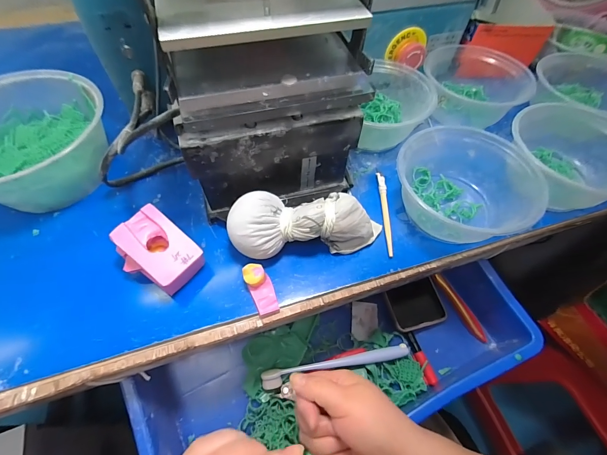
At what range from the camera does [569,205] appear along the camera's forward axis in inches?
12.87

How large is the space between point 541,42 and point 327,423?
1.856ft

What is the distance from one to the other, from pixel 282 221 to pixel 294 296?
0.07 m

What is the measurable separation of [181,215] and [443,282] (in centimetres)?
35.5

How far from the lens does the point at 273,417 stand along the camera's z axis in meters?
0.36

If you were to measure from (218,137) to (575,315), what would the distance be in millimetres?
609

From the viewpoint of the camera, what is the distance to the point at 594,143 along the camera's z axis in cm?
34.8

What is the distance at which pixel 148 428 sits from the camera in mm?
291

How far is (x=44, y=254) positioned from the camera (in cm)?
30.0

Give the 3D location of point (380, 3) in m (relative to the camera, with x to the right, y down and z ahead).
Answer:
(0.089, -0.256, 0.343)

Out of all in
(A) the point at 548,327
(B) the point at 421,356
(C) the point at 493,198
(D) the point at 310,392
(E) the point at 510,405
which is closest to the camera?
(D) the point at 310,392

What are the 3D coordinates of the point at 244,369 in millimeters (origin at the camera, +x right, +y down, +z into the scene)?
(-74, 178, 374)

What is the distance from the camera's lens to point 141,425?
28.8 cm

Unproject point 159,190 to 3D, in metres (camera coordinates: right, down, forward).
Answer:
(-0.167, -0.043, 0.347)

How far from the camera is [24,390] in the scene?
0.780ft

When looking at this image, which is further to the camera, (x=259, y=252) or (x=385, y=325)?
(x=385, y=325)

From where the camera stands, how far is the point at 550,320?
533mm

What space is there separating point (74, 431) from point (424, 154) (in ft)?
1.99

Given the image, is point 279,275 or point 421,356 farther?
point 421,356

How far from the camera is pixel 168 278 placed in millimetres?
261

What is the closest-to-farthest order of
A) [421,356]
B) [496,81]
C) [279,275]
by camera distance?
1. [279,275]
2. [421,356]
3. [496,81]

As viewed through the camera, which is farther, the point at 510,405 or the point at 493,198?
the point at 510,405

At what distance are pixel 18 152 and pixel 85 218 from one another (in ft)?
0.33
